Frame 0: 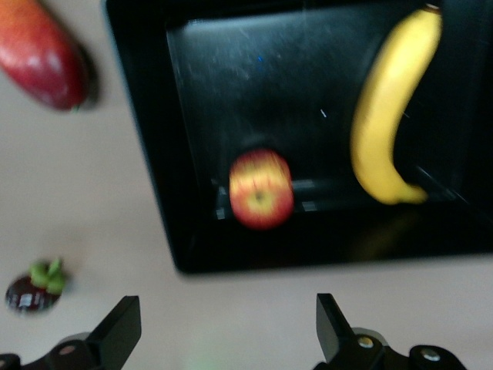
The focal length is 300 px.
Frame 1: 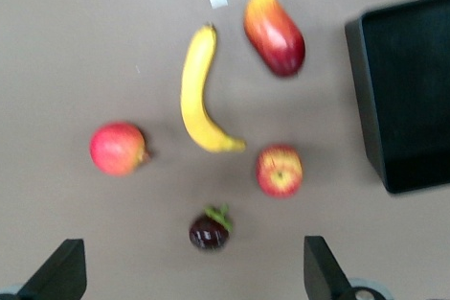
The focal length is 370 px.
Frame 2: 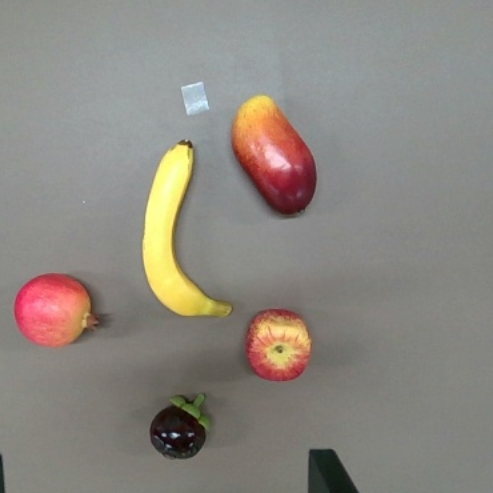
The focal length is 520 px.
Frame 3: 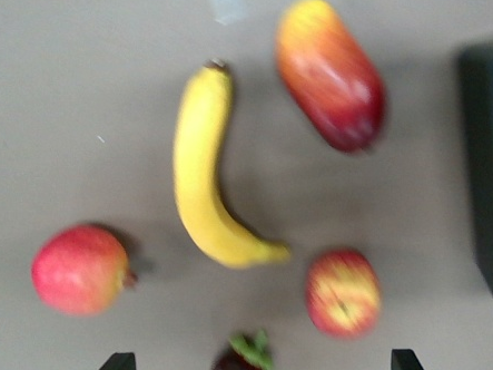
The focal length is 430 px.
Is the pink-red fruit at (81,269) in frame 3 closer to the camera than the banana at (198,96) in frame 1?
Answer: Yes.
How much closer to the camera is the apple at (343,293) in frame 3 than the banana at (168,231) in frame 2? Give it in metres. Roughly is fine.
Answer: 0.16 m.
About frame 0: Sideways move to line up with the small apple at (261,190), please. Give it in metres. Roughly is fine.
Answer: 0.02 m to the right.
